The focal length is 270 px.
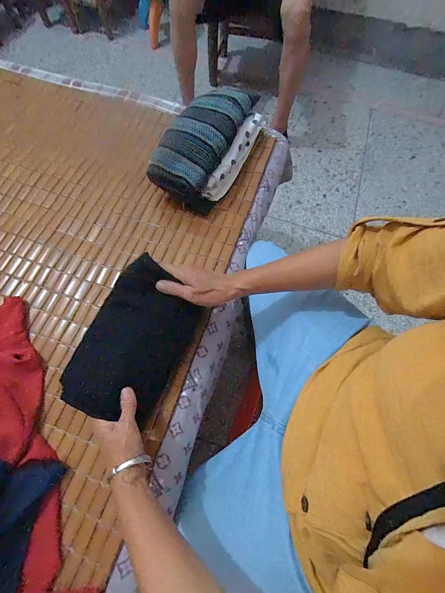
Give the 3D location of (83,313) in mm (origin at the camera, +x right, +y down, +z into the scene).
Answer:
(-264, 33, 518)

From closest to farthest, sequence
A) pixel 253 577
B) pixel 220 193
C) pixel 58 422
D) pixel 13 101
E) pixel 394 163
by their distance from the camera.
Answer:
pixel 253 577, pixel 58 422, pixel 220 193, pixel 13 101, pixel 394 163

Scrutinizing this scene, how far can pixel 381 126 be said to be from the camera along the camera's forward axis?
4.657ft

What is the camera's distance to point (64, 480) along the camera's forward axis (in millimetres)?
410

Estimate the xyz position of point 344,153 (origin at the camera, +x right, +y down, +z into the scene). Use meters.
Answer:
(0.589, -0.686, 1.311)

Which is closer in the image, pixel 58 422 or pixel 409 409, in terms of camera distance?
pixel 409 409

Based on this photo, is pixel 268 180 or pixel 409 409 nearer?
pixel 409 409

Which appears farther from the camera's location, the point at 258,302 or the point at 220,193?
the point at 220,193

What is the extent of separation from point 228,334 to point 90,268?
0.311 meters

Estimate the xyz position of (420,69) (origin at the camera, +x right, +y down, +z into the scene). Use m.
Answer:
(1.209, -1.384, 1.663)

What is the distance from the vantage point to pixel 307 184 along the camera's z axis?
48.42 inches

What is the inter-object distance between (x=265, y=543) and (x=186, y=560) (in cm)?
11.8

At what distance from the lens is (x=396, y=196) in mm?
1221

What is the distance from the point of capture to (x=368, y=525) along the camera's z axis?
0.214 meters

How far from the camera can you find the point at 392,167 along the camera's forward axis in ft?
4.284

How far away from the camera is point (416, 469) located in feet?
0.624

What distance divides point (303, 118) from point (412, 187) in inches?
24.23

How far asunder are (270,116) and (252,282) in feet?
5.268

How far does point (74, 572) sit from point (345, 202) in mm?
1373

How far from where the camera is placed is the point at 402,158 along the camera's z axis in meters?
1.343

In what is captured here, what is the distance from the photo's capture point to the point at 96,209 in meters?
0.601

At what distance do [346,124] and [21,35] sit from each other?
203.0 cm

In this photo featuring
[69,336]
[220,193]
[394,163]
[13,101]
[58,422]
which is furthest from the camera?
[394,163]
